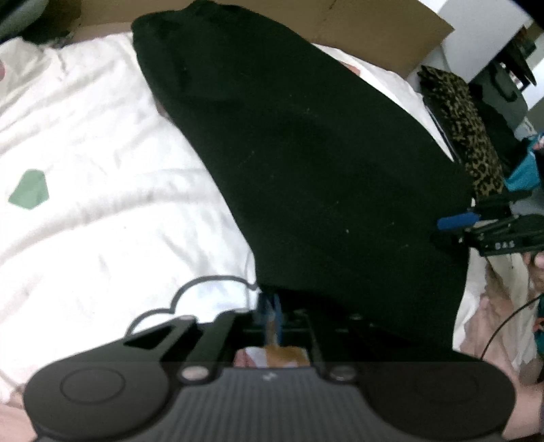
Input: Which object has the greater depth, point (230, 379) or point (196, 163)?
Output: point (196, 163)
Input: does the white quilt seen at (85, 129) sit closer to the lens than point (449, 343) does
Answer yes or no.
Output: yes
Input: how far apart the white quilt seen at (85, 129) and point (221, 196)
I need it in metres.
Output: about 0.152 metres
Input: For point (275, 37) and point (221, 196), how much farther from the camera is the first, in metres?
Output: about 0.088 metres
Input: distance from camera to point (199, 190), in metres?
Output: about 0.183 metres
